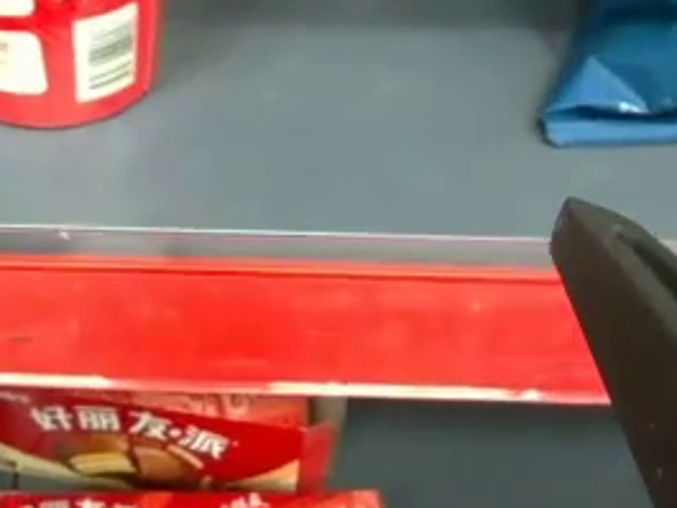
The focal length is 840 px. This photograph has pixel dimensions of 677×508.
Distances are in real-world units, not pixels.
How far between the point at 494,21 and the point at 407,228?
126 mm

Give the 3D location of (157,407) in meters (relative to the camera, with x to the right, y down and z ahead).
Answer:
(-0.107, 0.089, 0.479)

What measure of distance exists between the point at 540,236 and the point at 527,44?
0.10 m

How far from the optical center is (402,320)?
0.24m

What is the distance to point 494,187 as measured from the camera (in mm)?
263

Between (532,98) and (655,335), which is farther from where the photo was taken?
(532,98)

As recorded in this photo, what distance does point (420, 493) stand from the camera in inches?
24.27

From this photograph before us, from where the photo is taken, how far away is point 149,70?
27.2cm

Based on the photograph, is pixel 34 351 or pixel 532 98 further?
pixel 532 98

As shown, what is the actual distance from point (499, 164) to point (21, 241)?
14.7 centimetres

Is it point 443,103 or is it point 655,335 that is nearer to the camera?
point 655,335

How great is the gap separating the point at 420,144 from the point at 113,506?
0.30 metres

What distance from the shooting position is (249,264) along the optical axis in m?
0.24

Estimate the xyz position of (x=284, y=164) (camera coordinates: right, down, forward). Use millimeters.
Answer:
(-18, -28, 260)

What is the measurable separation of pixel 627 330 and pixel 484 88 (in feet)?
0.66

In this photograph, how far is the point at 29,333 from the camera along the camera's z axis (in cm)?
23.3

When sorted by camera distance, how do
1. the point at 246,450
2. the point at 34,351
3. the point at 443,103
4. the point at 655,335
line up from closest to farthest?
the point at 655,335
the point at 34,351
the point at 443,103
the point at 246,450

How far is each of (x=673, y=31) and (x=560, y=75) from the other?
4.4 cm

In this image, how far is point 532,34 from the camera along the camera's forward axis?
32.8cm

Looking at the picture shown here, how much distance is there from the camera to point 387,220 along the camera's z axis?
0.25 meters

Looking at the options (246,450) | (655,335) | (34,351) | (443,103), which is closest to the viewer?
(655,335)

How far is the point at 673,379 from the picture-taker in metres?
0.10

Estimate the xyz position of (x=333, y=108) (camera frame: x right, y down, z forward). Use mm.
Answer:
(-3, -49, 283)
